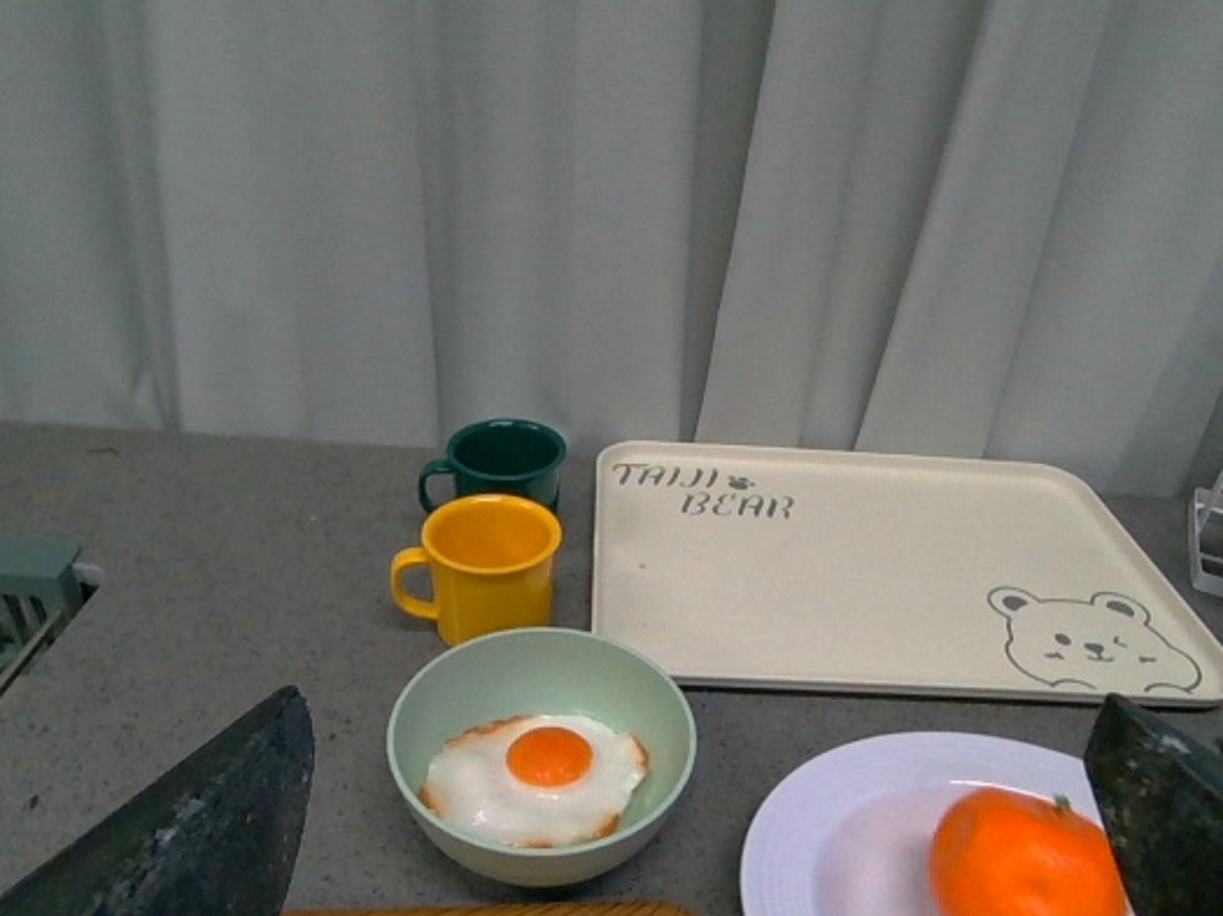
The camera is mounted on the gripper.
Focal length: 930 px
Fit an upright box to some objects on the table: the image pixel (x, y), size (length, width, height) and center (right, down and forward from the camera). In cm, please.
1. light green bowl: [536, 670]; [13.3, 13.3, 5.3]; [-3.1, 14.4, 41.1] cm

